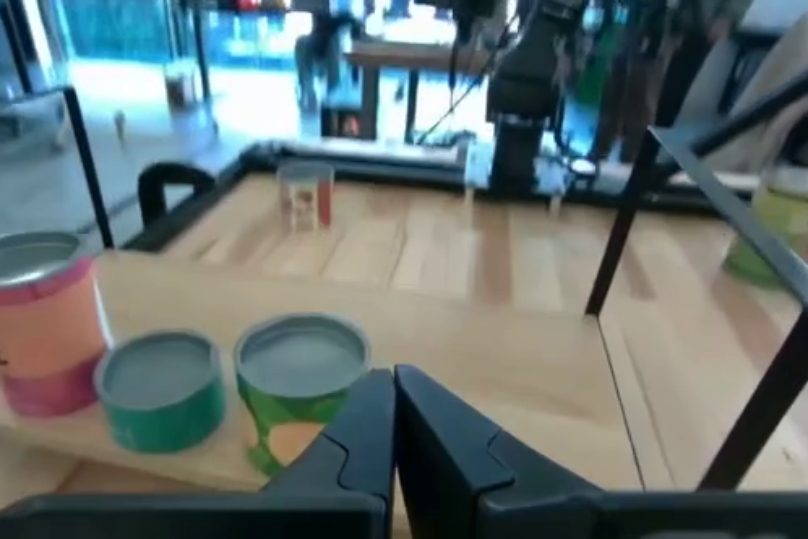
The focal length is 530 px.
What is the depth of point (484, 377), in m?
0.31
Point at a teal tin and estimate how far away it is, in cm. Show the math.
Pixel: (158, 374)
Edges: (105, 407), (221, 377)
Apparent size = √((221 − 105)² + (407 − 377)²) = 120 px
Physical size ≈ 5.8 cm
Depth = focal length × physical size / apparent size = 530 × 5.8 / 120 = 25.6 cm
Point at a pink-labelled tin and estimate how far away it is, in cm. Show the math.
Pixel: (20, 275)
Edges: (5, 236), (84, 405)
Apparent size = √((84 − 5)² + (405 − 236)²) = 187 px
Physical size ≈ 10.2 cm
Depth = focal length × physical size / apparent size = 530 × 10.2 / 187 = 28.9 cm
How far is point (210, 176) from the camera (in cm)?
65.2
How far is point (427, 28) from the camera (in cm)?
210.3
